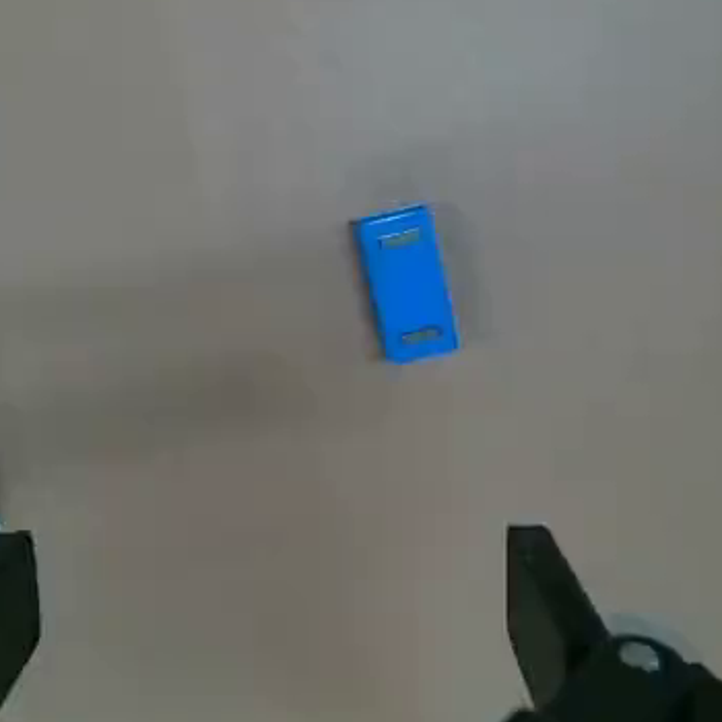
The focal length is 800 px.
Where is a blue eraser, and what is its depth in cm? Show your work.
Location: (395, 240)
Edge pixels: (390, 213), (424, 358)
Apparent size = √((424 − 390)² + (358 − 213)²) = 149 px
Physical size ≈ 10.7 cm
Distance = focal length × physical size / apparent size = 800 × 10.7 / 149 = 57.4 cm
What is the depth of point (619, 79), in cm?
57.9
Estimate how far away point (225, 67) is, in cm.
58.3
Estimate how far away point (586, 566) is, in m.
0.63
